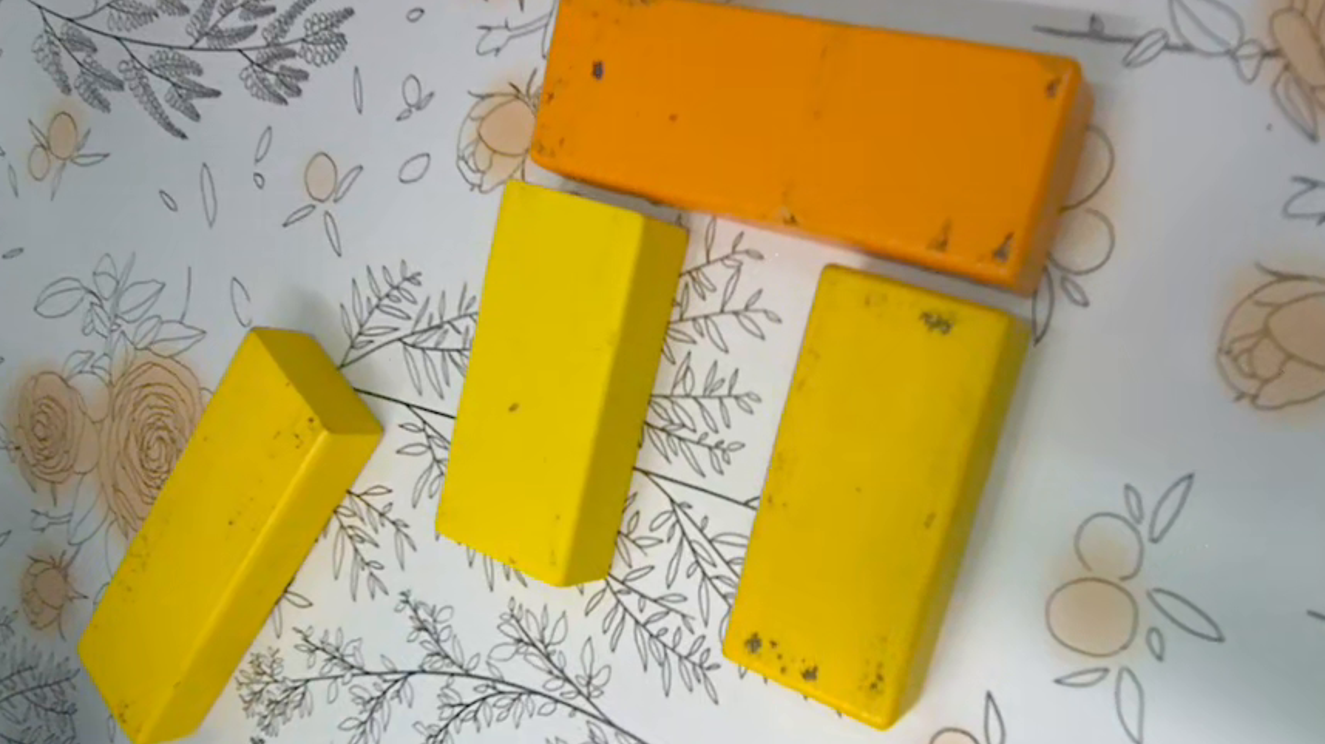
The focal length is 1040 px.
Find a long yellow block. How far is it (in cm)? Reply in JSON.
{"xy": [284, 437], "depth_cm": 20.3}
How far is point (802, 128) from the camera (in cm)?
15.4
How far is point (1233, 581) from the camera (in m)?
0.14
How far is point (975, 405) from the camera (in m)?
0.14
